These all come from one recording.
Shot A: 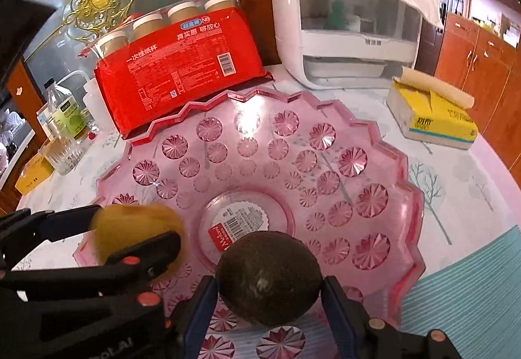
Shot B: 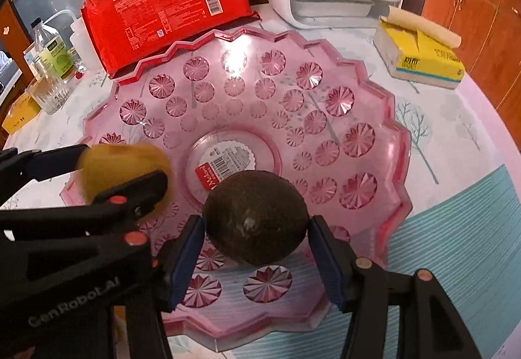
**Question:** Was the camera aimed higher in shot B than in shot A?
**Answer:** No.

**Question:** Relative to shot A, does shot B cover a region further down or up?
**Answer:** Down.

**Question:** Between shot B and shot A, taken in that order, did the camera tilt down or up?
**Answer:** Up.

